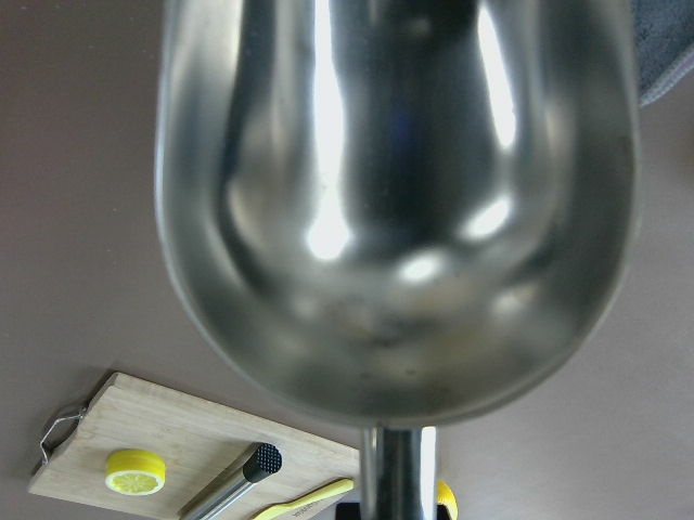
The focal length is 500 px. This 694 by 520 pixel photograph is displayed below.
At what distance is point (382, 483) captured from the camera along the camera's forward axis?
0.381ft

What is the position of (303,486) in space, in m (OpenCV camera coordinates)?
(-0.055, 0.277, 0.606)

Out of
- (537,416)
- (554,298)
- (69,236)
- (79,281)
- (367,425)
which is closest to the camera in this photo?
(367,425)

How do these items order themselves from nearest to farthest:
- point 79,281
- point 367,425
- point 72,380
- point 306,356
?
point 367,425 < point 306,356 < point 79,281 < point 72,380

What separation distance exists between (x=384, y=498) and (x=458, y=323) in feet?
0.209

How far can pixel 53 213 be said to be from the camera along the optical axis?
0.348m

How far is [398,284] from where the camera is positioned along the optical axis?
0.165 meters

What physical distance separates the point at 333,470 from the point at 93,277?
0.356m

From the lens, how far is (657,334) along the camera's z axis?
0.497 meters

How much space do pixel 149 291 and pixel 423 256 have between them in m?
0.300

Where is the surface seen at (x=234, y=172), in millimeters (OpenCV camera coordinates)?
(-41, -31, 179)

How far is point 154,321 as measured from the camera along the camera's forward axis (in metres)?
0.424

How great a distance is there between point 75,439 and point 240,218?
0.444 metres

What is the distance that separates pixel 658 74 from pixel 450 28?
0.679 feet

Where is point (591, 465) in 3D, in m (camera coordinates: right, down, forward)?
(0.326, 0.278, 0.671)

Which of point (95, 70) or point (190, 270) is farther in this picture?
point (95, 70)

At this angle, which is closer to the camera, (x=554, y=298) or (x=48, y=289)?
(x=554, y=298)

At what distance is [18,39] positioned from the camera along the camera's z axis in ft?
0.894

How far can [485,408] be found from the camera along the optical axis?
0.137 metres

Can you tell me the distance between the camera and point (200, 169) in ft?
0.595

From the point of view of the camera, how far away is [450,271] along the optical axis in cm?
16.8

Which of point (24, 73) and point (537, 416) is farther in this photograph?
point (537, 416)

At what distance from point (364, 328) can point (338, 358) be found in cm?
1.5
